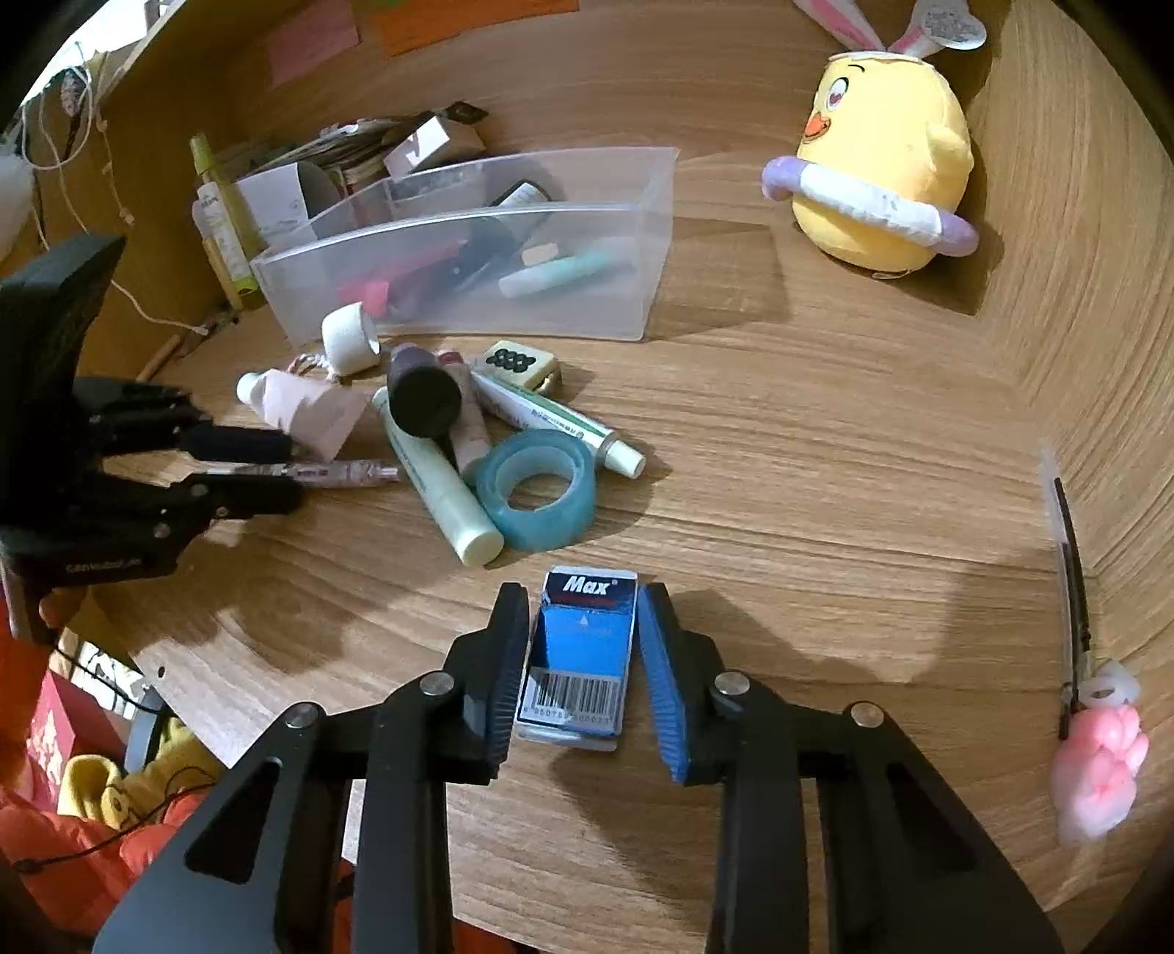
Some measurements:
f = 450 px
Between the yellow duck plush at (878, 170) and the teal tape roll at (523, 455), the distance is 26.3 cm.
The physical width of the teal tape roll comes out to 3.9 cm.
